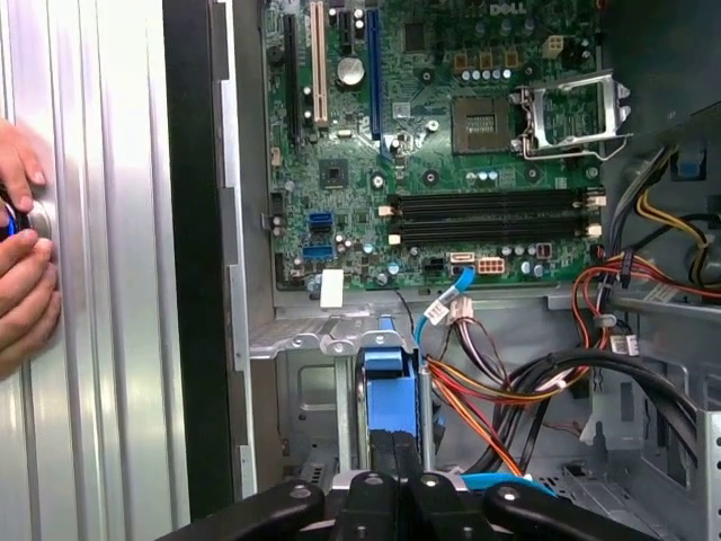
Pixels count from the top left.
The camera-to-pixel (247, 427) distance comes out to 7.4 inches.
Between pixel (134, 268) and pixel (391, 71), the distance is 10.0 inches.
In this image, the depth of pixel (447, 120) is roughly 13.0 inches.
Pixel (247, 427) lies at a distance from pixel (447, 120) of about 10.0 inches.
